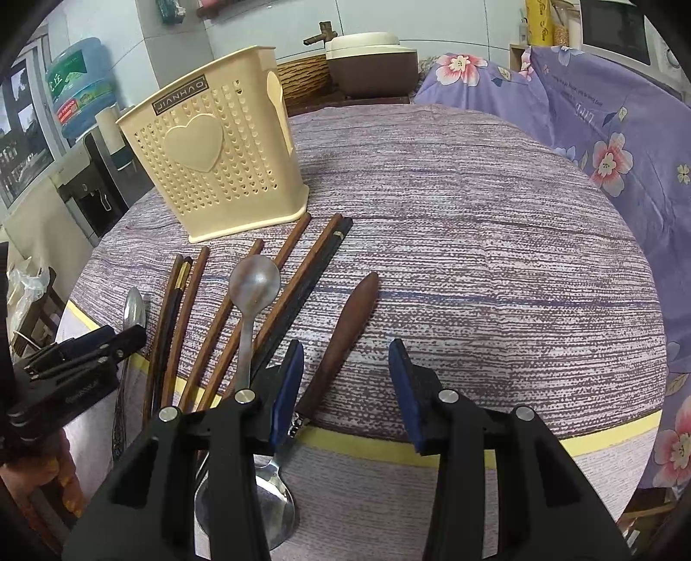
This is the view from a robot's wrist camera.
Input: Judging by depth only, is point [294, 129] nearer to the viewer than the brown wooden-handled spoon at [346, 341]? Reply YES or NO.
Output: NO
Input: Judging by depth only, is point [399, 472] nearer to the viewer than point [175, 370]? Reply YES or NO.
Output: YES
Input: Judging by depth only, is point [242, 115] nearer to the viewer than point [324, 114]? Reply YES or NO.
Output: YES
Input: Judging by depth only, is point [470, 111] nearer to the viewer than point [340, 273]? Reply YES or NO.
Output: NO
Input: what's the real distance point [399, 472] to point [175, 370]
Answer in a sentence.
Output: I get 15.3 cm.
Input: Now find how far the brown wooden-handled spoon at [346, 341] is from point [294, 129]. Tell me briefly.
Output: roughly 43.9 cm
